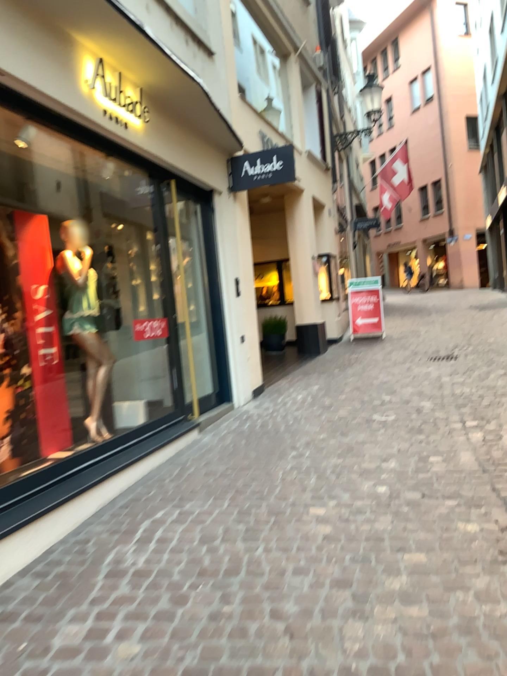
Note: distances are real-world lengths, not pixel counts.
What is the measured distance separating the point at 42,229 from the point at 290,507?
8.72 ft

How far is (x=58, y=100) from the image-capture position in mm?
3281

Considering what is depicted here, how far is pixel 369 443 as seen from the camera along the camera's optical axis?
429 cm

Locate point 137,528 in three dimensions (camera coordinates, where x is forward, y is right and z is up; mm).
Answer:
(3066, -625, -1073)

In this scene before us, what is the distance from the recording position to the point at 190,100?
4617 mm

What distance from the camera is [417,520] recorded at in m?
2.96

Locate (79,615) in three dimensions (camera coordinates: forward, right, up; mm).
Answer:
(2285, -701, -1152)

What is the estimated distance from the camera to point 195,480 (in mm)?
3754

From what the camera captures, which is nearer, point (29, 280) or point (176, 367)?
point (29, 280)

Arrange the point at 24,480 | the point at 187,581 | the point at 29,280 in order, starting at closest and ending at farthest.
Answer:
the point at 187,581
the point at 24,480
the point at 29,280

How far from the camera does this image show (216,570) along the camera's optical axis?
8.45ft

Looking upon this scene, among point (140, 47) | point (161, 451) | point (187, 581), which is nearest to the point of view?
point (187, 581)

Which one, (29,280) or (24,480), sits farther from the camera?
(29,280)

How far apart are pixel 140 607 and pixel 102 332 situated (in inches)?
102

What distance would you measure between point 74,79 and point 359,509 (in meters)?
3.05

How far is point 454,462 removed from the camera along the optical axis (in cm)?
376

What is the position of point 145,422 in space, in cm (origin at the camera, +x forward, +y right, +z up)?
(466, -88, -76)

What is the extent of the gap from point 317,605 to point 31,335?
278cm

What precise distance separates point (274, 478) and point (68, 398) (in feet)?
5.82

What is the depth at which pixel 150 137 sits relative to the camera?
440cm

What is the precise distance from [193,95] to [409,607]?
3.96 meters

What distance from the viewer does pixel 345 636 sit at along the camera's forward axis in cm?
205
